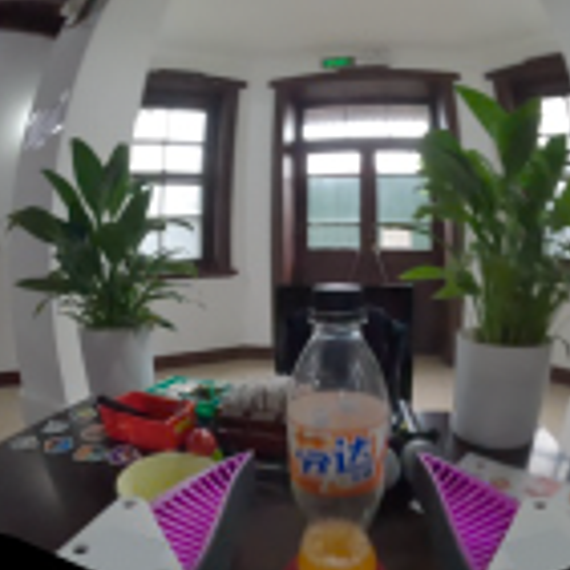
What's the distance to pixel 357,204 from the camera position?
Approx. 4.00 m
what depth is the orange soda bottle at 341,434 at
Approx. 0.16 m
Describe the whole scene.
A dark table holds a clear plastic bottle with a black cap, a red container, a pale yellow bowl-like item and some small round stickers or discs. Leafy green plants in white pots stand on the left and right. Behind them are white walls, dark-framed windows and a dark wooden door with glass panes under a green sign.
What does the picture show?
A gripper with purple ribbed fingers is at a dark table with a clear bottle, a red container and potted plants, in a room with white walls.
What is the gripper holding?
Nothing clearly; a bottle is between its fingers.
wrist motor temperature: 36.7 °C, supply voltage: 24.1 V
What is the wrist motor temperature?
The wrist motor temperature is 36.7 °C.
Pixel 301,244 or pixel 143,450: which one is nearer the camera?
Pixel 143,450
